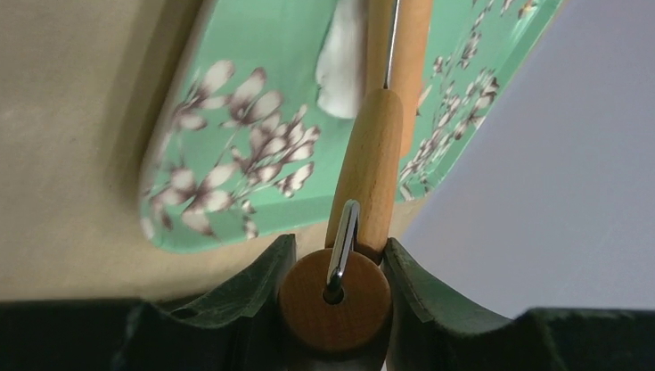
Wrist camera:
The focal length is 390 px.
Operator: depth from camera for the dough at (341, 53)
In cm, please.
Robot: 21
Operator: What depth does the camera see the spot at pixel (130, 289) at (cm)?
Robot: 21
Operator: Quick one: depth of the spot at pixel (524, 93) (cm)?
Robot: 59
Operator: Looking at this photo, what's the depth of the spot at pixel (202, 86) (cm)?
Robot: 16
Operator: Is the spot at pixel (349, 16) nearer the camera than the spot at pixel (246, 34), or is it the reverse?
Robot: spot at pixel (246, 34)
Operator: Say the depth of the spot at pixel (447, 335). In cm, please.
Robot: 6
